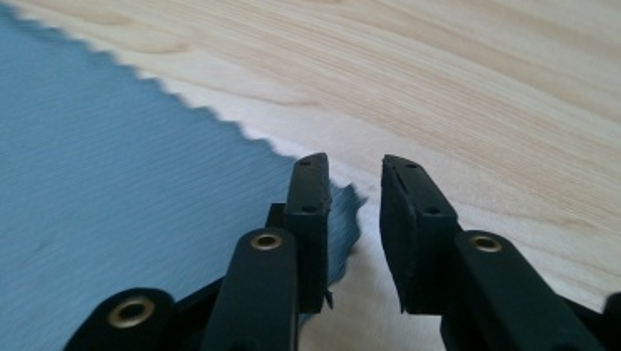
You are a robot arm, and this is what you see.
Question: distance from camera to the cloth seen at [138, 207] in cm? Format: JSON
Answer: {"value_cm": 13.0}

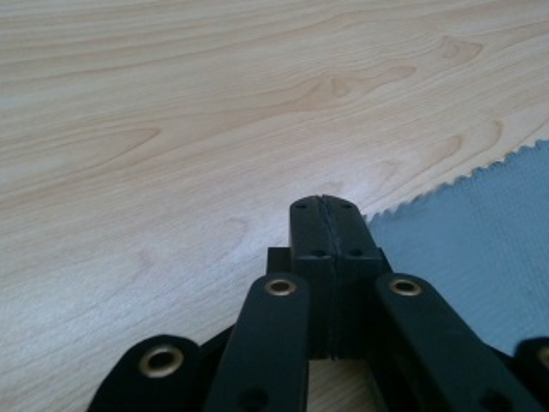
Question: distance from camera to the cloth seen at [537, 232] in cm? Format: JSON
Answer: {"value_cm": 18.1}

